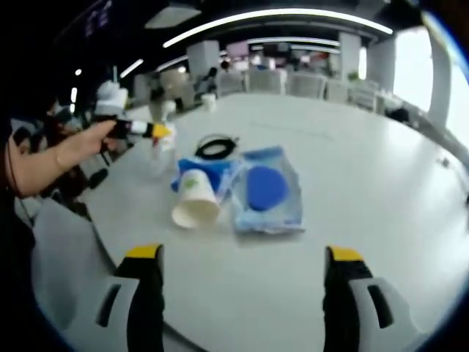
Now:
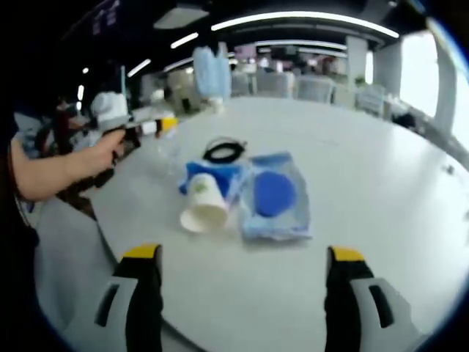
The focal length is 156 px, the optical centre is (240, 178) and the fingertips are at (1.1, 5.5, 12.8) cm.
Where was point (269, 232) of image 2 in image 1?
[262, 226]
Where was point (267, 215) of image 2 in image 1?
[259, 209]
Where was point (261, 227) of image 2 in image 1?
[254, 221]
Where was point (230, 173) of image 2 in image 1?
[221, 168]
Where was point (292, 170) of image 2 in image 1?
[285, 164]
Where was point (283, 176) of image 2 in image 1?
[276, 170]
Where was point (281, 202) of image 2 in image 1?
[274, 195]
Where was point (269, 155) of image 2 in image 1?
[261, 150]
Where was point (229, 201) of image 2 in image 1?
[220, 196]
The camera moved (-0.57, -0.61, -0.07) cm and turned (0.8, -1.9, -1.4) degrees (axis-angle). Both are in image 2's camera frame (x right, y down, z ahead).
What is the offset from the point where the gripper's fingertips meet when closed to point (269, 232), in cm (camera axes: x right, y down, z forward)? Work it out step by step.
Same point in image 1: (262, 226)
Lens distortion: small
Corrected for the turn = (262, 226) rotated by (-0.8, 1.9, 1.4) degrees = (266, 229)
Disparity in x = 266 - 269 = -3 px, too small to triangulate
Depth by eye ~ 20.9 cm
Right of the camera ~ 4.0 cm
Down from the camera ~ 7.6 cm
Offset = (right, down, depth) - fingertips = (4.0, 7.6, 20.9) - (1.1, 5.5, 12.8) = (2.9, 2.1, 8.1) cm
Between the fingers? no
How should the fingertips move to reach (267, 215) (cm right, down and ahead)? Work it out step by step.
Same point in image 1: (259, 209)
Lens distortion: small
Corrected for the turn = (259, 209) rotated by (-0.8, 1.9, 1.4) degrees = (264, 212)
Disparity in x = 264 - 267 = -3 px, too small to triangulate
Depth by eye ~ 24.9 cm
Right of the camera = (x - centre x) * depth / focal length = (267 - 240) * 24.9 / 156 = 4.3 cm
Down from the camera = (y - centre y) * depth / focal length = (215 - 178) * 24.9 / 156 = 5.9 cm
Offset = (right, down, depth) - fingertips = (4.3, 5.9, 24.9) - (1.1, 5.5, 12.8) = (3.2, 0.4, 12.1) cm
Between the fingers? no
